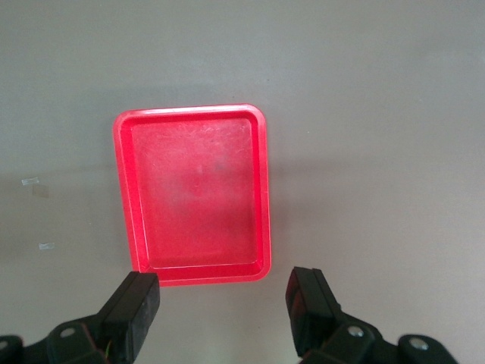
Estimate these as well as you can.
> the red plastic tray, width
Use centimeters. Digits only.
26.4
